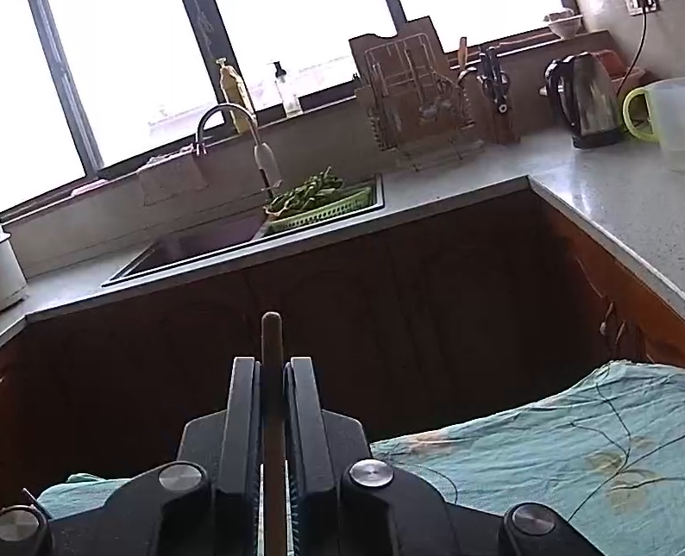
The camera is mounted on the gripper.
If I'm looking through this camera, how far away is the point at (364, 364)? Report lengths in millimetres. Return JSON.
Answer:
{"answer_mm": 1232}
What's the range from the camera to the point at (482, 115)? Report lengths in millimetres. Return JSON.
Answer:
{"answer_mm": 1414}
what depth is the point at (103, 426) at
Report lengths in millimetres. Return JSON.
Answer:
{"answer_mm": 1364}
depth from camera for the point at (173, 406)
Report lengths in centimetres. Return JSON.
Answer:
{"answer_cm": 131.8}
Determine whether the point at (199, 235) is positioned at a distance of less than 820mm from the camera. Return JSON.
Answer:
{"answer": false}
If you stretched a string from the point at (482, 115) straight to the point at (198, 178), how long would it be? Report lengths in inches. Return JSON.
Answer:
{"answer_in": 34.9}
